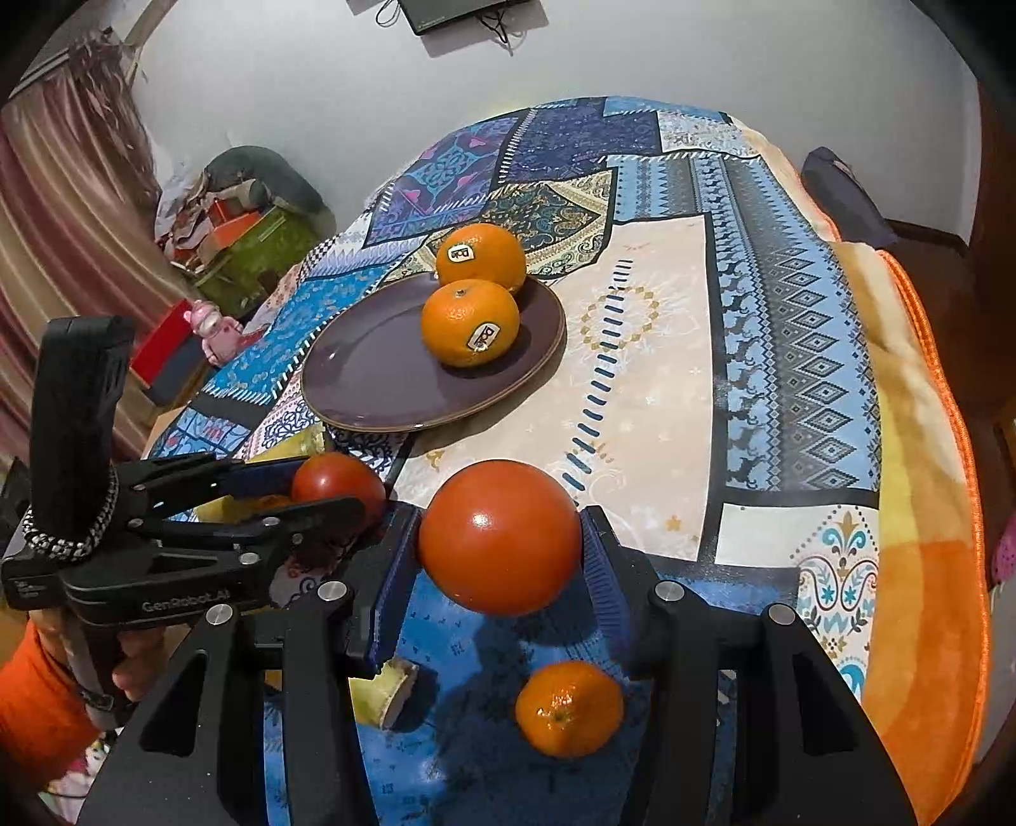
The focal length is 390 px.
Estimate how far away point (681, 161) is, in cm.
32.8
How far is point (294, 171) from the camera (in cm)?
123.2
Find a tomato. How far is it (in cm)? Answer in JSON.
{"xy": [499, 537], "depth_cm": 9.7}
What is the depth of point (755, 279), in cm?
17.8
